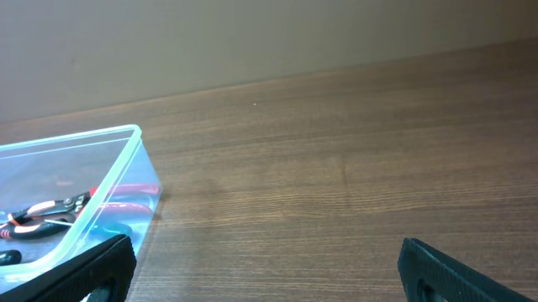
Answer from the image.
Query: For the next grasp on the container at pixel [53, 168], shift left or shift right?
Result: left
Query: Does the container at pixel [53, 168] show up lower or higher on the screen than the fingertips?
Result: higher
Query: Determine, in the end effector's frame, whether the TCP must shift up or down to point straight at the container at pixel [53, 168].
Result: down
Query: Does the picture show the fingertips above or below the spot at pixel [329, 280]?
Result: above
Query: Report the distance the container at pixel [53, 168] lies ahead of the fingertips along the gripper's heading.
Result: 24.8 cm
